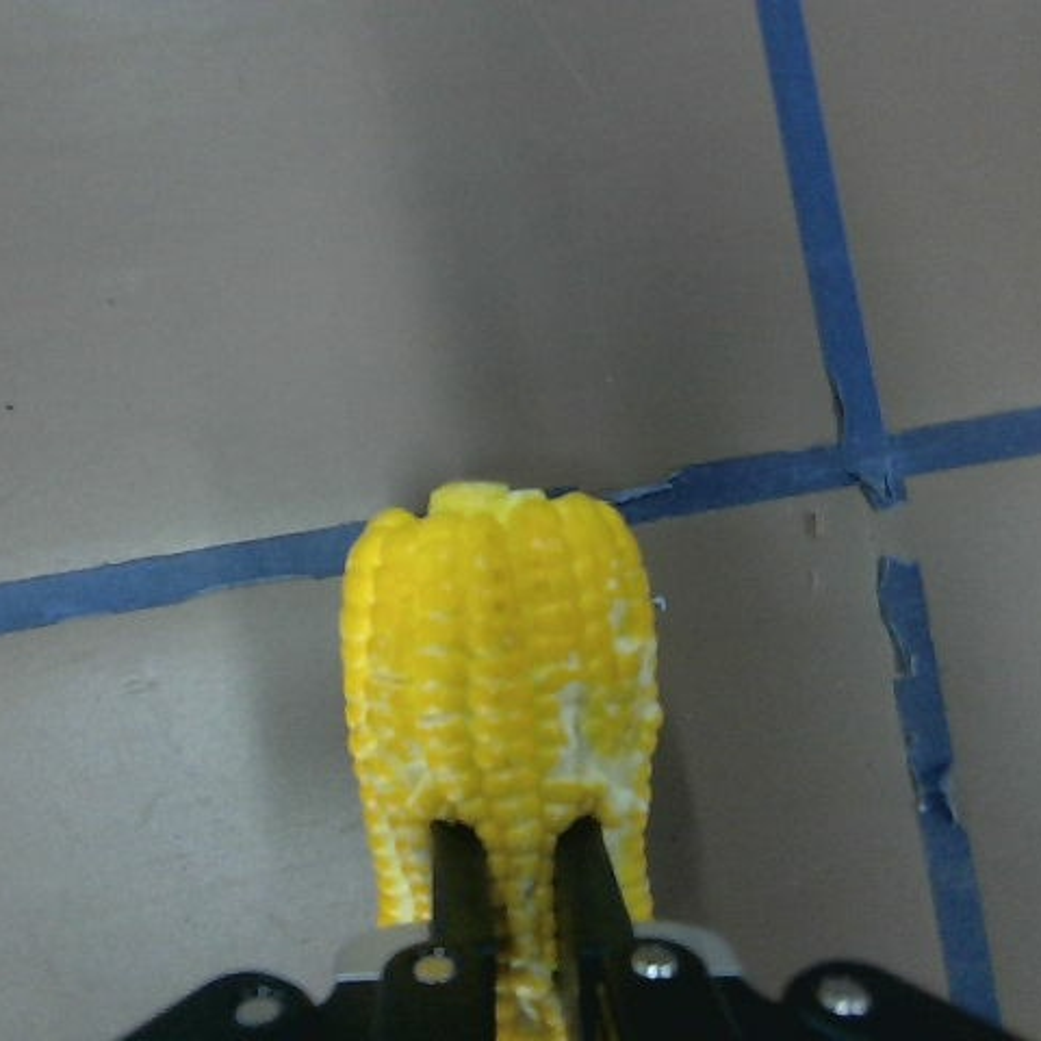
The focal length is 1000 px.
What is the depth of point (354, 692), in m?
0.170
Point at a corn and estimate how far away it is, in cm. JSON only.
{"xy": [499, 623], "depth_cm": 16.0}
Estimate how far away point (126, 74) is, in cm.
21.8
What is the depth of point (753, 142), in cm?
22.2
